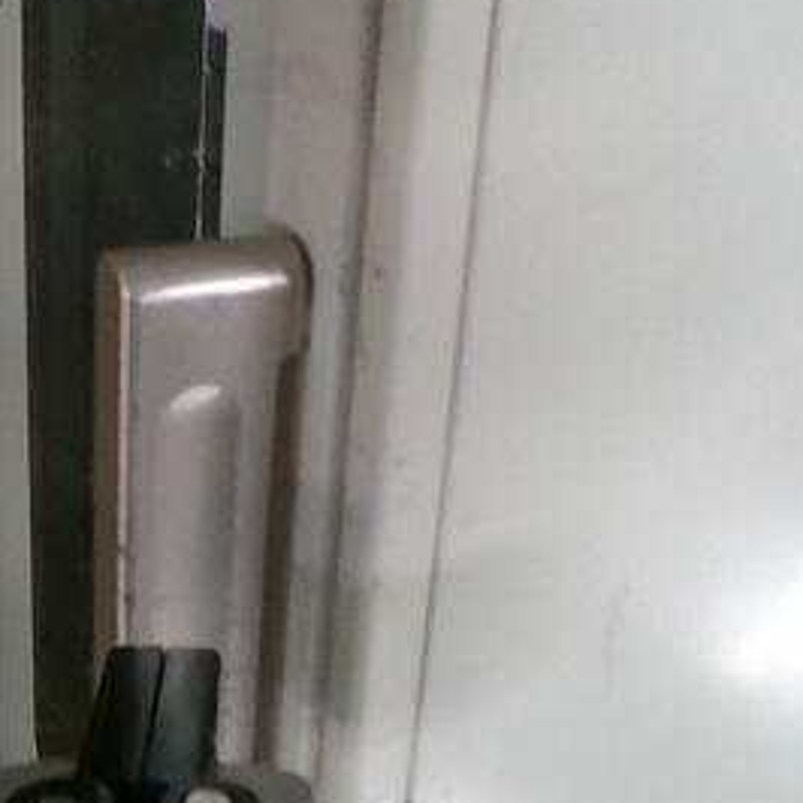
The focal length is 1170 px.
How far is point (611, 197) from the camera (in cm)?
16.1
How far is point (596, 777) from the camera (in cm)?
20.2
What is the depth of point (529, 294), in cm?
15.8
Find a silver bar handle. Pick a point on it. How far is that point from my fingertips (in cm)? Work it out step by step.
Where the fingertips would meet: pixel (179, 694), depth ~ 15.5 cm
Silver bar handle: pixel (200, 321), depth ~ 15.2 cm
Forward = object depth - fingertip depth = 15.2 - 15.5 = -0.3 cm
Right of the fingertips ~ 0.3 cm
Down from the fingertips ~ -5.0 cm
Total distance = sqrt(forward**2 + right**2 + down**2) = sqrt((-0.3)**2 + 0.3**2 + (-5.0)**2) = 5.0 cm
